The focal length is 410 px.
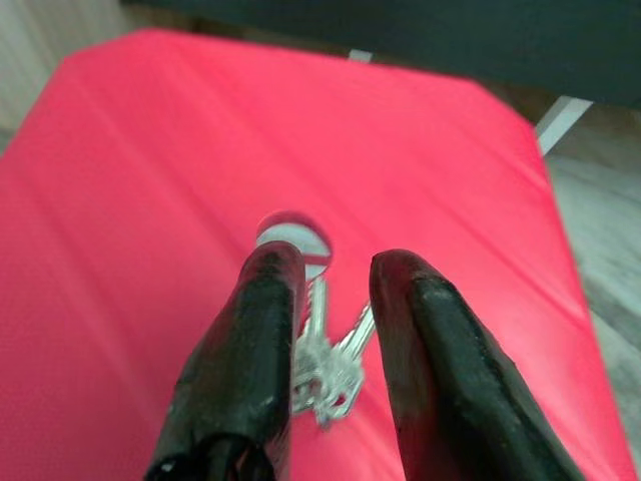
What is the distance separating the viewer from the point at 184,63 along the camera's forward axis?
0.723 ft

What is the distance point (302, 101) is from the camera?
0.703 feet

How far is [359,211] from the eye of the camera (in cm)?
18.0

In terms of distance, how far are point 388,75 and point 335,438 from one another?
194mm

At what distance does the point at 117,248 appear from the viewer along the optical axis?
0.158 meters

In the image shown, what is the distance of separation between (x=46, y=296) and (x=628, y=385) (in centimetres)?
77.5

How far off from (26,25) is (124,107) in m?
0.382

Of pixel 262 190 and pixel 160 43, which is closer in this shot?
pixel 262 190

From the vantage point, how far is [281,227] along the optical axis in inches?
6.76

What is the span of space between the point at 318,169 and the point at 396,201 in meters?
0.039

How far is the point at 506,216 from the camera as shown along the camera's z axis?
7.48 inches

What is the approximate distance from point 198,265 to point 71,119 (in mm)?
103

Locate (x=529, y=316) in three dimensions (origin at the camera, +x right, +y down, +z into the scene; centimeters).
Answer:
(8.7, 3.3, 16.4)

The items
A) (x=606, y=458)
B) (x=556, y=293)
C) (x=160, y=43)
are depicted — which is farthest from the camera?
(x=160, y=43)

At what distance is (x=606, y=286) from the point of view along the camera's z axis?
2.337 ft

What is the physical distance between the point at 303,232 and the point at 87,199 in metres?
0.091

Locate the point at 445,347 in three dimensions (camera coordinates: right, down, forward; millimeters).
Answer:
(19, 17, 61)

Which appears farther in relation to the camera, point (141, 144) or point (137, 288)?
point (141, 144)

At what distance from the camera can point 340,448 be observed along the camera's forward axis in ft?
0.428

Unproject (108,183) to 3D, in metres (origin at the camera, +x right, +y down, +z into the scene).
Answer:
(-0.090, -0.023, 0.174)

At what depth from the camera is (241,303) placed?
0.067m

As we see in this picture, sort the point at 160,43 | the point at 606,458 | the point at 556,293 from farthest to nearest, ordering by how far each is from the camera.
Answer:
the point at 160,43, the point at 556,293, the point at 606,458

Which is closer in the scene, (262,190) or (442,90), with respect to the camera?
(262,190)
